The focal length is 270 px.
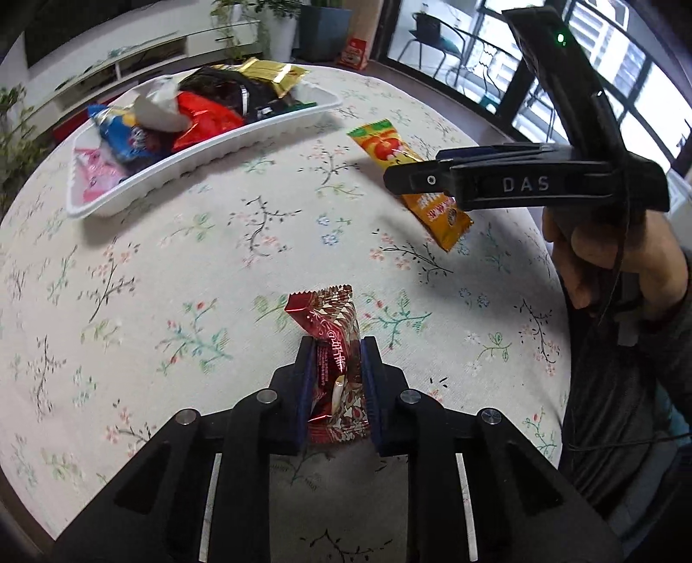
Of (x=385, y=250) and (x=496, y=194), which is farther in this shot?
(x=385, y=250)

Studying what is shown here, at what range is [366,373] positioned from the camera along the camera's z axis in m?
0.088

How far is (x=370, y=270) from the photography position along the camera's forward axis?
0.160 m

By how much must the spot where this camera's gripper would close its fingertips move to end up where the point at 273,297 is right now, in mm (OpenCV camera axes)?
(-34, -24, 9)

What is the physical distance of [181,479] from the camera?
0.130ft

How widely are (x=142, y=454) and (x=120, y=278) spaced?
12.4cm

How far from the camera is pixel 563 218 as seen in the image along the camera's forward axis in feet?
0.361

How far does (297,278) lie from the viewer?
148 millimetres

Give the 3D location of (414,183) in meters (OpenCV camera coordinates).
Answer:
(0.044, -0.053, 0.141)

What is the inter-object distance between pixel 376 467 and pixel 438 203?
0.170 m

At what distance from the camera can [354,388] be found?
10.0 centimetres

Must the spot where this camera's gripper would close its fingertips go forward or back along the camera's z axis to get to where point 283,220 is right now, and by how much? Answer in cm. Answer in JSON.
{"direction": "forward", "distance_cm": 3.7}

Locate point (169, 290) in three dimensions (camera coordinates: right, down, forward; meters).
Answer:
(-0.094, 0.007, 0.128)

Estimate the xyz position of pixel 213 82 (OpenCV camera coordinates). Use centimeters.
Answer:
(-12.1, -19.0, 18.8)

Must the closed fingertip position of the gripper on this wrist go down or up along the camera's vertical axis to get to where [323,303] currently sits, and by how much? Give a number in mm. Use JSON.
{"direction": "up", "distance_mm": 24}

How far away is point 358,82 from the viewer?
0.340 m

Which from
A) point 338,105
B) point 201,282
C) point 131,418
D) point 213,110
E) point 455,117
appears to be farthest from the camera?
point 455,117

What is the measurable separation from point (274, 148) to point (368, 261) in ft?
0.436

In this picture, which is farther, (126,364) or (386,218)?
(386,218)

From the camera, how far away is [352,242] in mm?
169

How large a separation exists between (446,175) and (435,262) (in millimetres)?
72

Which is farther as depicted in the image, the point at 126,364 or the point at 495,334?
the point at 495,334

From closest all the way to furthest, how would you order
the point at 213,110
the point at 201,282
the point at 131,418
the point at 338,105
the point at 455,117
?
the point at 131,418 < the point at 201,282 < the point at 213,110 < the point at 338,105 < the point at 455,117

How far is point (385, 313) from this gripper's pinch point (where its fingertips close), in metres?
0.035

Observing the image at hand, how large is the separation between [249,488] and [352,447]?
7.9 centimetres

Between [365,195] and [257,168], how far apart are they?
8.6cm

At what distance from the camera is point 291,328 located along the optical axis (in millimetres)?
133
